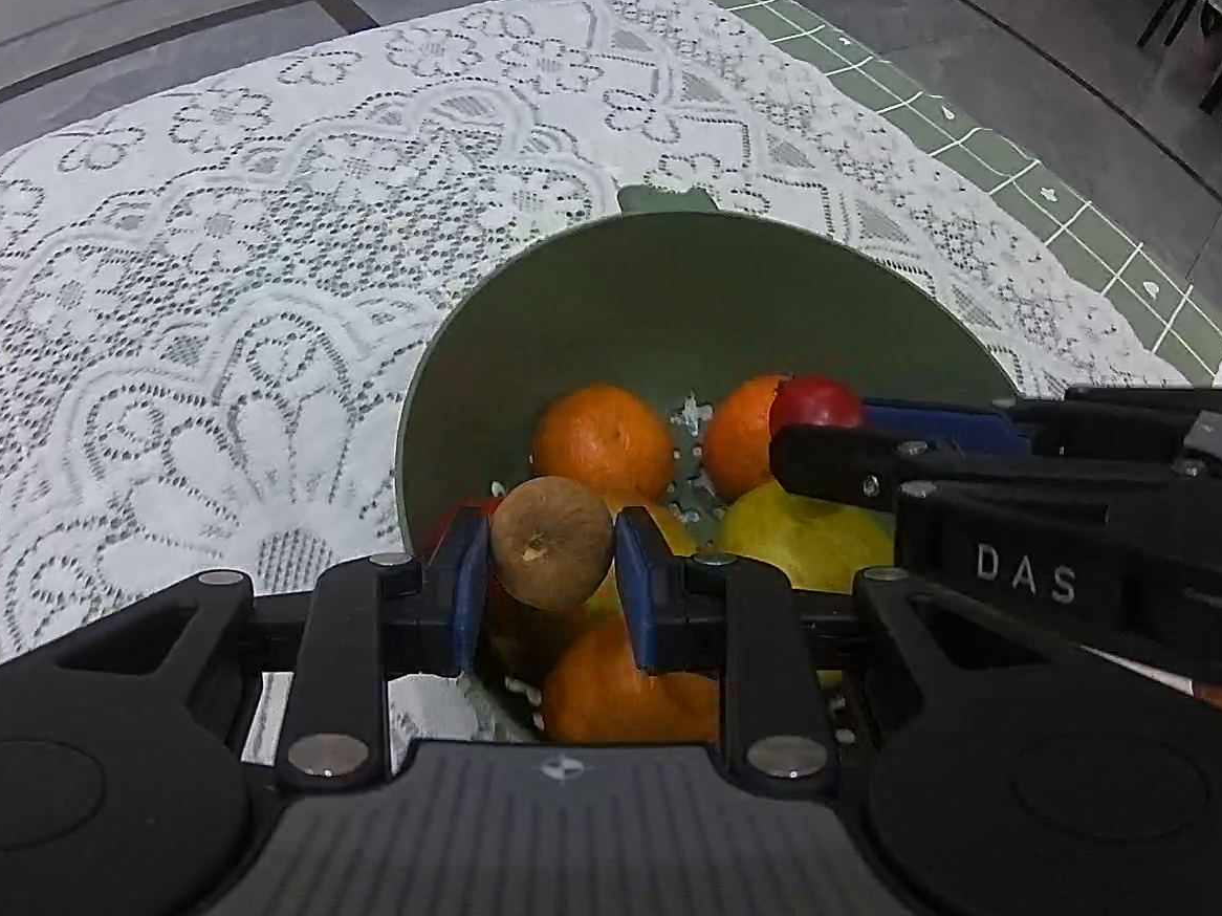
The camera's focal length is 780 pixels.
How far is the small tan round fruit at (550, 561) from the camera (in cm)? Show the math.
True size ≈ 2.6 cm
Edges: (550, 477), (550, 610)
Apparent size = 610 - 477 = 133 px
Depth = focal length × true size / apparent size = 780 × 2.6 / 133 = 15.2 cm
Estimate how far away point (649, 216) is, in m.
0.26
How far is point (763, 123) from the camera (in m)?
0.46
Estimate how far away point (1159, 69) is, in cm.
203.2
